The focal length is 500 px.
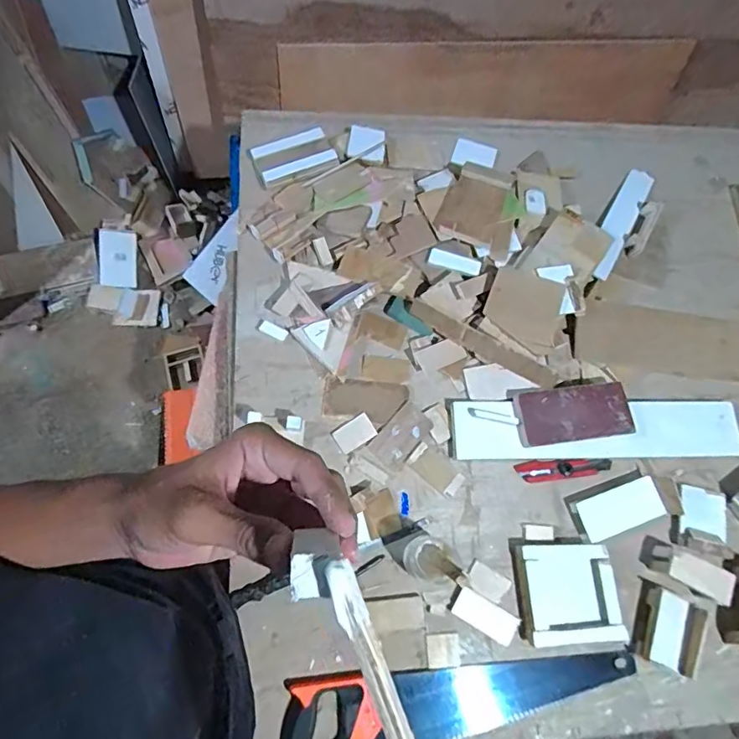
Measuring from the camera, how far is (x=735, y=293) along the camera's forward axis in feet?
3.15

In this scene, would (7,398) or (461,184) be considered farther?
(7,398)

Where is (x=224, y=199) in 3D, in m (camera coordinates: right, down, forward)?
(-0.484, -0.568, 1.663)

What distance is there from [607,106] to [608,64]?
12.5 cm

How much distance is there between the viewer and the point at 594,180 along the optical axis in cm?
102.7

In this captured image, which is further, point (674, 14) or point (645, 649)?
point (674, 14)

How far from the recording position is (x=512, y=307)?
0.85 m

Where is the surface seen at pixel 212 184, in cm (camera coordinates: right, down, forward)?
(-52.0, -61.2, 164.4)

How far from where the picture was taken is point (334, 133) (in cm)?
98.7

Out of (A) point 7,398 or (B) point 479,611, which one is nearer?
(B) point 479,611

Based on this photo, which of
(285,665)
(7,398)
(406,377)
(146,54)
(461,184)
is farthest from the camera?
(7,398)

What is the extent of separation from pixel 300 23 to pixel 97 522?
1329mm

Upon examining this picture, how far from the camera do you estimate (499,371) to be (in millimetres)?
845

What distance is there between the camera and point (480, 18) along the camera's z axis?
1288mm

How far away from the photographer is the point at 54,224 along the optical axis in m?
1.56

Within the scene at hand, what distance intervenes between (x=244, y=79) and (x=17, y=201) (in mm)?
774

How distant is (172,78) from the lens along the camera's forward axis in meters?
1.37

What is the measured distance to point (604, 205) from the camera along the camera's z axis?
1.00 meters

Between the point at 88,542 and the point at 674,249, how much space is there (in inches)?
42.92

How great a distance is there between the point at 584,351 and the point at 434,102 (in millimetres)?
914

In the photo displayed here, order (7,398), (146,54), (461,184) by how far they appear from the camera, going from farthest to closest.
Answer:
1. (7,398)
2. (146,54)
3. (461,184)

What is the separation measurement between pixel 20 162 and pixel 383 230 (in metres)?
1.14

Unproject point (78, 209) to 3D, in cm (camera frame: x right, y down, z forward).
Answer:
(-90.0, -49.6, 153.4)
